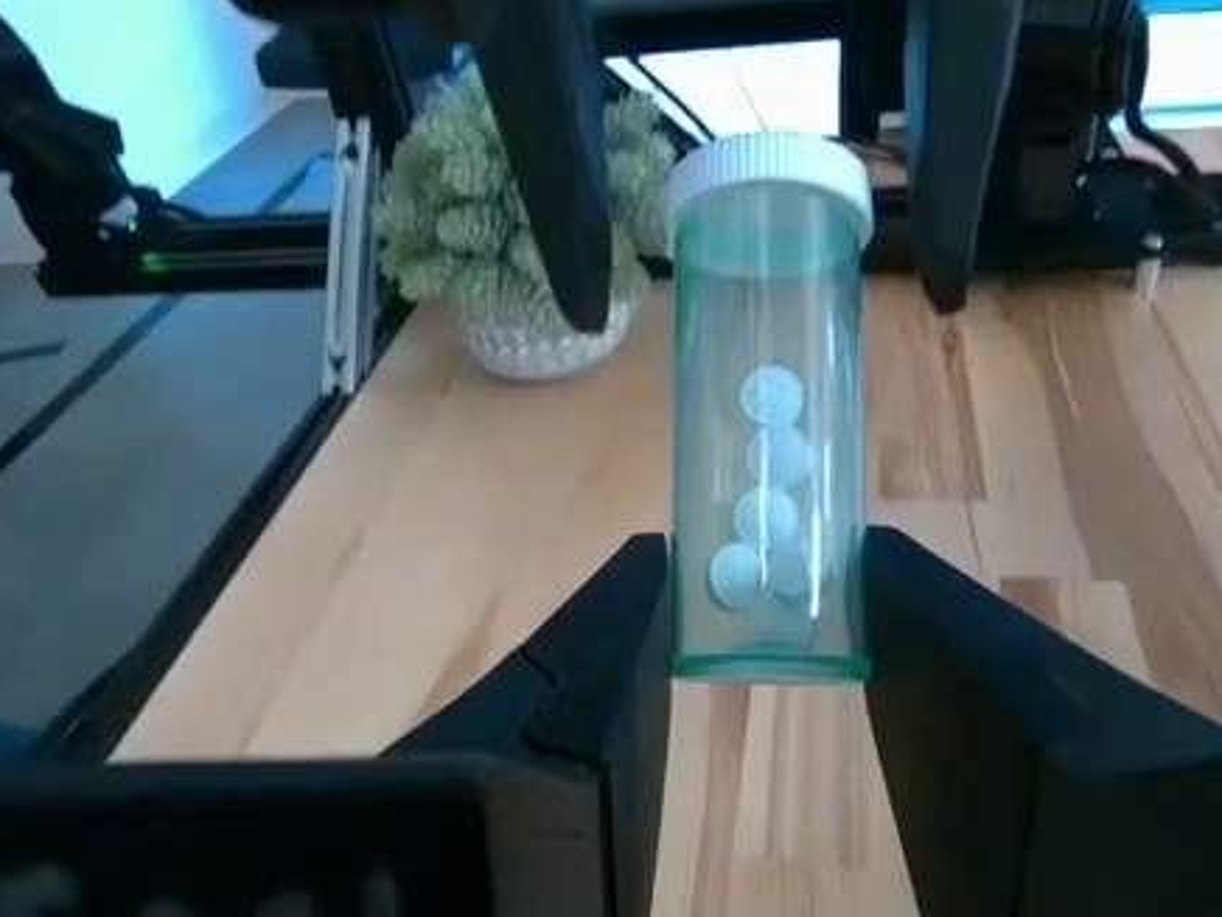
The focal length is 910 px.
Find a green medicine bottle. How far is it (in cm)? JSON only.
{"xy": [766, 197], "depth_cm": 11.3}
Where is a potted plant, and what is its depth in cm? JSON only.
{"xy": [455, 231], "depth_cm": 38.6}
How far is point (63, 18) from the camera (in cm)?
253.0
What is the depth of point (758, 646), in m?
0.10
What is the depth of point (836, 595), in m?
0.10
